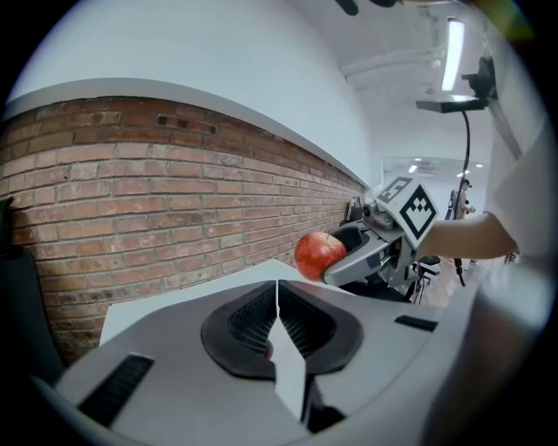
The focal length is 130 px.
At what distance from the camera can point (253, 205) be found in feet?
2.06

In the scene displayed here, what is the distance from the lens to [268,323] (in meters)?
0.09

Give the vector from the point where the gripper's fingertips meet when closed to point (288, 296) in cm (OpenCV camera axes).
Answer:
(0.1, 0.6, -1.6)

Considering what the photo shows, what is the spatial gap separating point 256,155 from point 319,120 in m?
0.52

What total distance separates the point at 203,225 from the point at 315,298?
50.5cm

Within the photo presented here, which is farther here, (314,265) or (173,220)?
(173,220)

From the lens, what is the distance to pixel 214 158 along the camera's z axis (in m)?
0.47

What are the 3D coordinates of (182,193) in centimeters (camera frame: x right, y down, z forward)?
(-33.5, -9.4, 40.6)

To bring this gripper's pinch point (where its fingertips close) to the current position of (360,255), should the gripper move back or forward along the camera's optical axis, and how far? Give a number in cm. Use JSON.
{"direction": "forward", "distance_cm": 3.0}

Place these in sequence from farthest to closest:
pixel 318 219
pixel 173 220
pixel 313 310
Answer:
pixel 318 219, pixel 173 220, pixel 313 310

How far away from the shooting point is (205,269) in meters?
0.49

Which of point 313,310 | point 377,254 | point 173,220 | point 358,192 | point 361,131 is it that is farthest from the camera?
point 358,192

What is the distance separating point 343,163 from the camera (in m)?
1.07

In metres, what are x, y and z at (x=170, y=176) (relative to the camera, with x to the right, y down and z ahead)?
(-0.364, -0.151, 0.367)

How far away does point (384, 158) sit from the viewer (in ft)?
7.73

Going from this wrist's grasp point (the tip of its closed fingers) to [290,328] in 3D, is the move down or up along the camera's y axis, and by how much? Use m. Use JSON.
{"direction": "down", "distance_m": 0.035}

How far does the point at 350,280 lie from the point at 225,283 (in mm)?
519

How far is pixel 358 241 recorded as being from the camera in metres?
0.20

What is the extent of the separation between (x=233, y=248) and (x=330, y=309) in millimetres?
567

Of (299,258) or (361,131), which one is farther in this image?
(361,131)

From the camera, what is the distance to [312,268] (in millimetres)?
171

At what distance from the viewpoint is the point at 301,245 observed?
190mm

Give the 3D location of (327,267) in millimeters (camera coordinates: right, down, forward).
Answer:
(65, 61, 158)

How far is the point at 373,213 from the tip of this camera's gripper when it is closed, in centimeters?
16.6

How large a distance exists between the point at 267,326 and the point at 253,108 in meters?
0.59

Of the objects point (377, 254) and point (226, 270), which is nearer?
point (377, 254)

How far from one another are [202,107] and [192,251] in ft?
1.86
